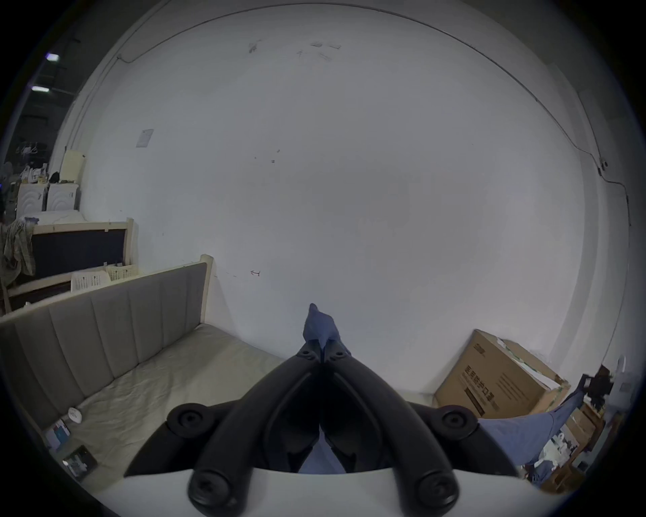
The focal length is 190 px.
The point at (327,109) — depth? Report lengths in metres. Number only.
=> 0.765
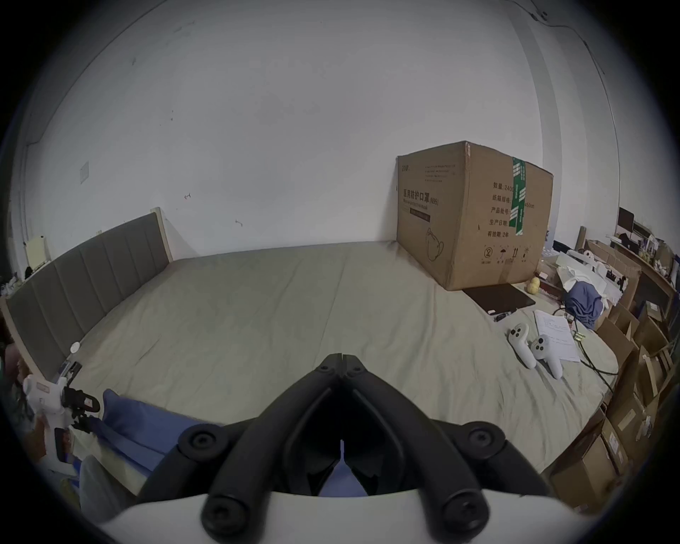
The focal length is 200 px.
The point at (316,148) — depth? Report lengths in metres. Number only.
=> 0.924
